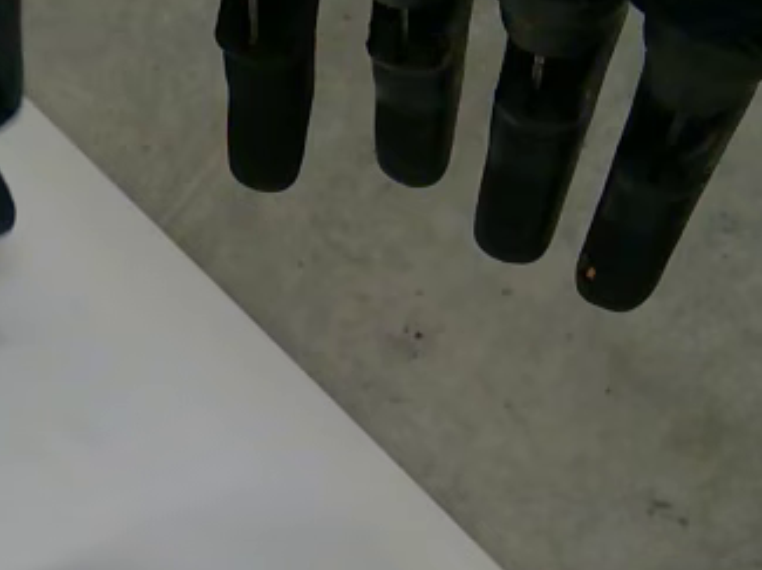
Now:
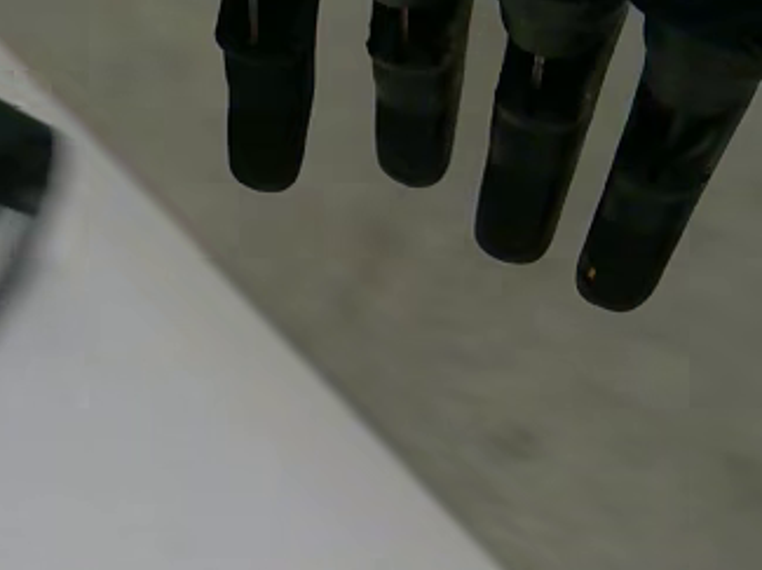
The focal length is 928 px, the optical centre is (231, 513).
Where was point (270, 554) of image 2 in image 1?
[177, 442]
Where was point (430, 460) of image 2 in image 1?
[329, 362]
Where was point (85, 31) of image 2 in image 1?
out of view
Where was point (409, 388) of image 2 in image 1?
[306, 290]
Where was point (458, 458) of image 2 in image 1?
[356, 358]
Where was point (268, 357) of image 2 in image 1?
[166, 261]
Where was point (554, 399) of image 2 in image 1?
[447, 296]
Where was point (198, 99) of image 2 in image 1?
out of view
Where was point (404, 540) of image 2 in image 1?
[307, 435]
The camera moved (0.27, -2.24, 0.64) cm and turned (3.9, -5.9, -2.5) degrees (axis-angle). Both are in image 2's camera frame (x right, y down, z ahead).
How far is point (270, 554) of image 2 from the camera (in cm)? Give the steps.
In image 1: (177, 442)
Lens distortion: small
Without the rotation = (177, 442) rotated by (-3.9, 5.9, 2.5) degrees = (274, 505)
Disparity in y = 505 - 554 = -49 px
Pixels from centre = 505 - 513 = -8 px
Depth = (focal length * move down - pixels from centre * move ahead) / disparity = (928 * (-2.24) - (-8) * 0.64) / (-49) = (-2078.72 - (-5.12)) / (-49) = -2073.6 / (-49) = 42.3 cm
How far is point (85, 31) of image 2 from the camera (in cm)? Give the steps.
In image 1: out of view, so can't triangulate
Estimated depth ~ 80.4 cm
